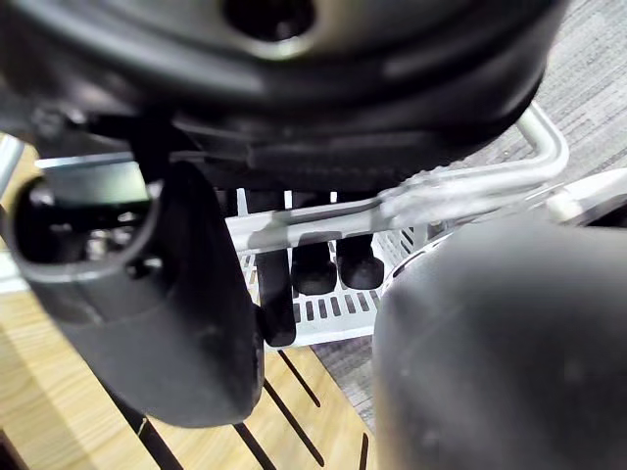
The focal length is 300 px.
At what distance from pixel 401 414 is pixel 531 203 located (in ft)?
0.231

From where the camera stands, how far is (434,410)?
63mm

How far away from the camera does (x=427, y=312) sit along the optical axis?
73mm

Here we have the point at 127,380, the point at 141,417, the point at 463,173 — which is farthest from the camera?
the point at 141,417

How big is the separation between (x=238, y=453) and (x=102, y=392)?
14.2cm

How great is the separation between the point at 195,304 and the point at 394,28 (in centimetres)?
5.3

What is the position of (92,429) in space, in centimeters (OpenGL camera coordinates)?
(-16.2, -13.7, -20.8)

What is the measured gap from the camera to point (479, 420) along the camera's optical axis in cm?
5.6

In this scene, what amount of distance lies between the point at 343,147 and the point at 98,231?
1.62 inches

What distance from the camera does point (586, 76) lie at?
1.578 ft

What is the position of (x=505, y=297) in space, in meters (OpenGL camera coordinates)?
(0.037, -0.012, -0.058)

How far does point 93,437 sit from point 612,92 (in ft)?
2.613

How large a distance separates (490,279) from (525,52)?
1.67 inches

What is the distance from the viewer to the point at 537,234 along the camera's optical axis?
6.5 cm

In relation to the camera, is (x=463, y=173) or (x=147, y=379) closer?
(x=147, y=379)

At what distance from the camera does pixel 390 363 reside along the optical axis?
0.252 ft

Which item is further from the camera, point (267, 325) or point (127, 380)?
point (267, 325)

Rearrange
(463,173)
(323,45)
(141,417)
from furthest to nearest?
(141,417), (463,173), (323,45)

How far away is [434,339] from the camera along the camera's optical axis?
0.066 meters

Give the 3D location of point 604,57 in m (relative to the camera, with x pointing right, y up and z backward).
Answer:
(0.472, 0.299, -0.470)

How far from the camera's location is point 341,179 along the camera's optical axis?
0.205 feet

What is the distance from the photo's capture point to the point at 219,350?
0.209ft

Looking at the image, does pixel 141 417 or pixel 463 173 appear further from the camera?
pixel 141 417
